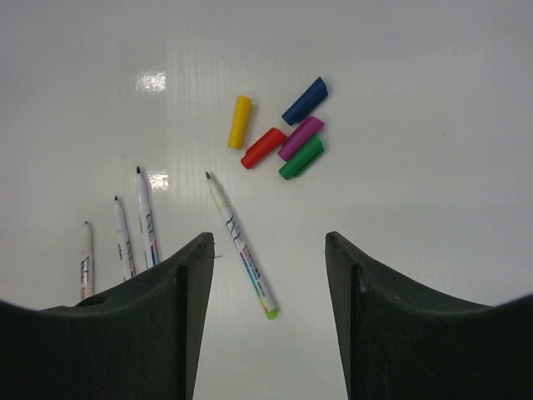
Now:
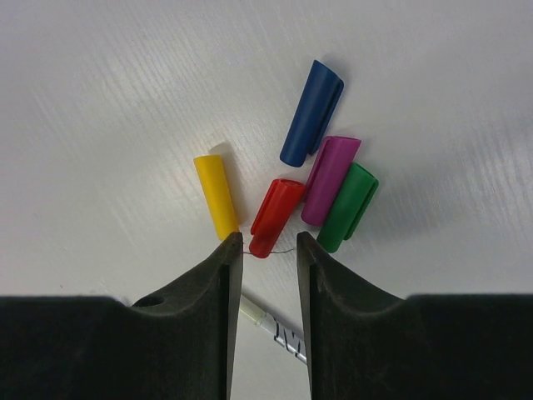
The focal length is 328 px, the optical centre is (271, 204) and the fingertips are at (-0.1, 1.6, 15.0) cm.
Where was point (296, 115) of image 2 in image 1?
[298, 99]
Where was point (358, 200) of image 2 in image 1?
[310, 155]
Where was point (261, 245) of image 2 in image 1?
[248, 160]
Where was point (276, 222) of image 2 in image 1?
[262, 151]
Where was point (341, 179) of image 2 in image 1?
[305, 140]
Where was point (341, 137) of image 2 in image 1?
[316, 118]
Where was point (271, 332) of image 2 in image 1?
[226, 218]
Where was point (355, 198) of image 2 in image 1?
[309, 153]
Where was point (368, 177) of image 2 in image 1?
[320, 144]
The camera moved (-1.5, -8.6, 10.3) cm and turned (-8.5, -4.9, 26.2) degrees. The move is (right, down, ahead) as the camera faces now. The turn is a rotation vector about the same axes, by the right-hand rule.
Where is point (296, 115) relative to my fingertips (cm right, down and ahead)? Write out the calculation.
In image 1: (298, 99)
Lens distortion: small
With the camera's turn undone = (298, 99) rotated by (8.5, 4.9, -26.2) degrees = (264, 35)
Parallax in y = 35 - 115 = -80 px
Pixels from centre = 35 - 204 = -169 px
Depth = (focal length × move down - pixels from centre × move ahead) / parallax = (328 × (-8.6) - (-169) × 10.3) / (-80) = (-2820.8 - (-1740.7)) / (-80) = -1080.1 / (-80) = 13.5 cm
Right of the camera = (x - centre x) × depth / focal length = (296 - 271) × 13.5 / 328 = 1.0 cm
Down from the camera = (y - centre y) × depth / focal length = (115 - 204) × 13.5 / 328 = -3.7 cm
From the fingertips = (right, down, depth) - fingertips = (1.0, -3.7, 13.5) - (-0.1, 1.6, 15.0) = (1.1, -5.3, -1.5) cm
Between the fingers? no
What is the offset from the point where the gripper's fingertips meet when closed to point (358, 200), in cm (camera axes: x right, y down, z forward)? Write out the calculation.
In image 1: (310, 155)
Lens distortion: small
With the camera's turn undone = (310, 155) rotated by (8.5, 4.9, -26.2) degrees = (301, 85)
Parallax in y = 85 - 200 = -115 px
Pixels from centre = 85 - 204 = -119 px
Depth = (focal length × move down - pixels from centre × move ahead) / parallax = (328 × (-8.6) - (-119) × 10.3) / (-115) = (-2820.8 - (-1225.7)) / (-115) = -1595.1 / (-115) = 13.9 cm
Right of the camera = (x - centre x) × depth / focal length = (358 - 271) × 13.9 / 328 = 3.7 cm
Down from the camera = (y - centre y) × depth / focal length = (200 - 204) × 13.9 / 328 = -0.2 cm
From the fingertips = (right, down, depth) - fingertips = (3.7, -0.2, 13.9) - (-0.1, 1.6, 15.0) = (3.8, -1.8, -1.1) cm
Between the fingers? no
